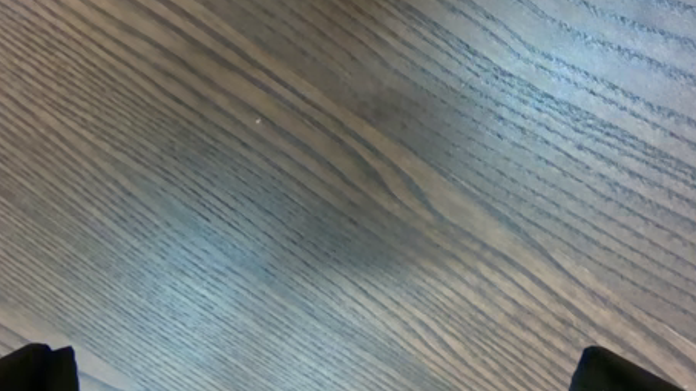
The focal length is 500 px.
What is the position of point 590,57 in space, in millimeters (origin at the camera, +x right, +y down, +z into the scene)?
(80, -46, 173)

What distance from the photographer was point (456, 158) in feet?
0.609

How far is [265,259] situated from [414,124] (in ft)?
0.261

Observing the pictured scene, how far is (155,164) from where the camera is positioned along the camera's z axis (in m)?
0.192

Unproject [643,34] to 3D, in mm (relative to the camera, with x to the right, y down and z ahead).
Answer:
(95, -52, 170)

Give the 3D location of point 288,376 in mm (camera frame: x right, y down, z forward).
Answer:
(-26, 80, 219)

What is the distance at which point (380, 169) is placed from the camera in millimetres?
188

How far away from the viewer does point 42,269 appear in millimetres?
209

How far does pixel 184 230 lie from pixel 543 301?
14.6cm

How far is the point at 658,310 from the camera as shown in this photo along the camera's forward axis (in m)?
0.200

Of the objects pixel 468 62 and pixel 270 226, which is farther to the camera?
pixel 270 226

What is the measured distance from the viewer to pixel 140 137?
189 millimetres

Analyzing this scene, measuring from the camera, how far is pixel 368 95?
0.180m

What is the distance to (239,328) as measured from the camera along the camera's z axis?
213mm

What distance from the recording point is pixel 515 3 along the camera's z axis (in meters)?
0.168

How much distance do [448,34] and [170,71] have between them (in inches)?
3.95

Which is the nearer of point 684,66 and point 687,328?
point 684,66

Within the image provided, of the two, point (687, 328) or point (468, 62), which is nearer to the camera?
point (468, 62)

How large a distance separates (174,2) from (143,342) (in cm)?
14.7

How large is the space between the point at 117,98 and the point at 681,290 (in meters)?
0.226

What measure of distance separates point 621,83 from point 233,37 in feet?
0.439
